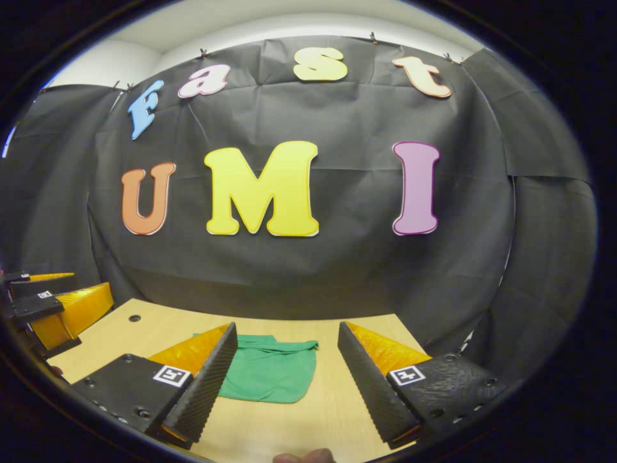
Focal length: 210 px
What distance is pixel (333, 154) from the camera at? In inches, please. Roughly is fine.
Roughly 22 in from the viewpoint.
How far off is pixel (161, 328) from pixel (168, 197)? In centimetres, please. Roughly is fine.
Roughly 52 cm in a straight line.
